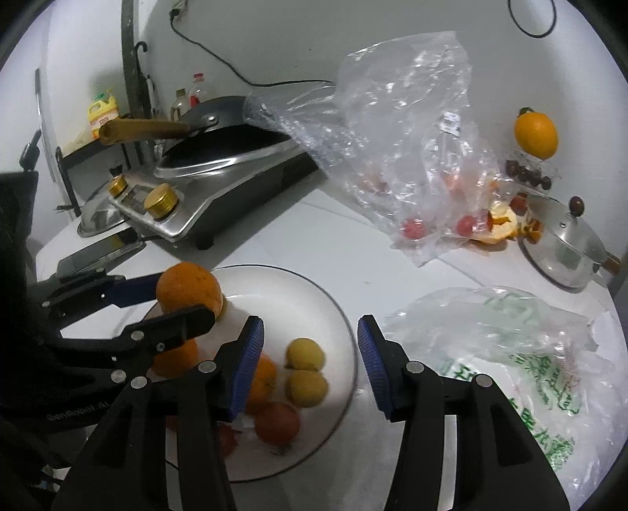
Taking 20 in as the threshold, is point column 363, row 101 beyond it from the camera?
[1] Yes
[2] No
[2] No
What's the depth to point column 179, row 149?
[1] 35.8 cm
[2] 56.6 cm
[1] 35.8 cm
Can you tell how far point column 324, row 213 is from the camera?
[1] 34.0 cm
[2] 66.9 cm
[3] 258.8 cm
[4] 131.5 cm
[1] 34.0 cm
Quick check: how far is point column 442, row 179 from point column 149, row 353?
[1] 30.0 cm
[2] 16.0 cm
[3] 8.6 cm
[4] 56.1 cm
[1] 30.0 cm
